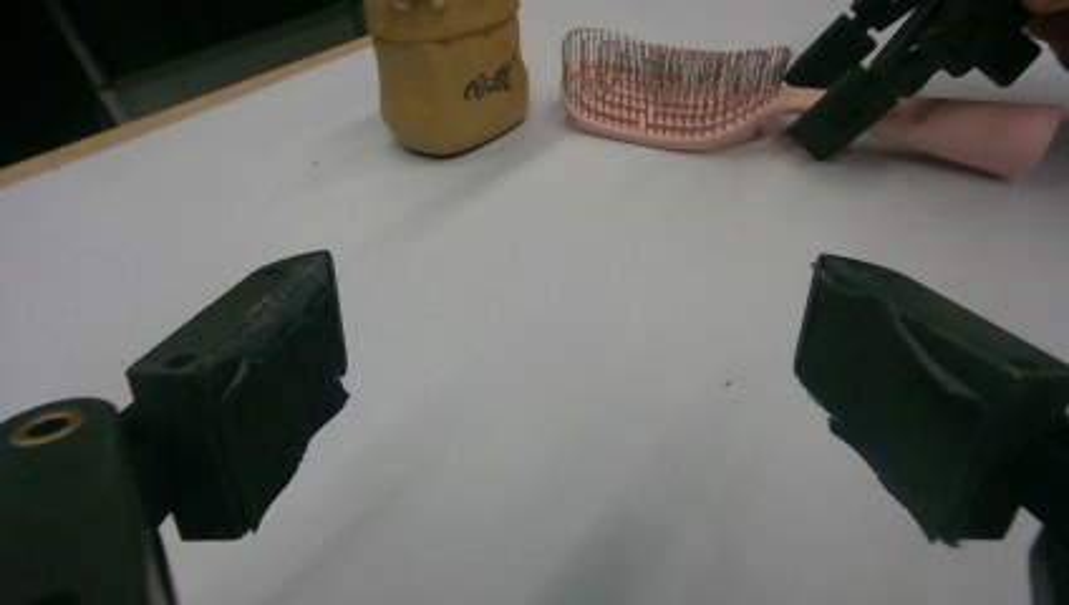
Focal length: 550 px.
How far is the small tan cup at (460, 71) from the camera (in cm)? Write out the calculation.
True size ≈ 7.5 cm
Edge pixels: (379, 82), (522, 64)
Size in the image = √((522 − 379)² + (82 − 64)²) = 144 px
Depth = focal length × true size / size in the image = 550 × 7.5 / 144 = 28.6 cm
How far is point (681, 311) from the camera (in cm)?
19.5
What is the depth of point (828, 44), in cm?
28.0
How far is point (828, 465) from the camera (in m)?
0.147
